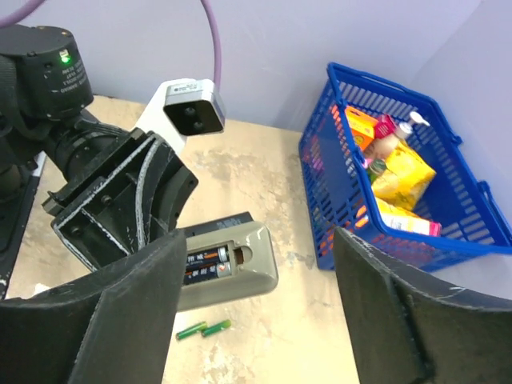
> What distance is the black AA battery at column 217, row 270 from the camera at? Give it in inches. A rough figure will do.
8 inches.
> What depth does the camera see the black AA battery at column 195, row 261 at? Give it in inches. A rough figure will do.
8 inches.
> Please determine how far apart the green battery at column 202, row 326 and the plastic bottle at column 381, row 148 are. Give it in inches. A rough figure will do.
20 inches.
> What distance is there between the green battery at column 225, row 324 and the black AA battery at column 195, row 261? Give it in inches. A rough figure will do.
11 inches.
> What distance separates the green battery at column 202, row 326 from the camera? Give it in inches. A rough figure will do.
18 inches.
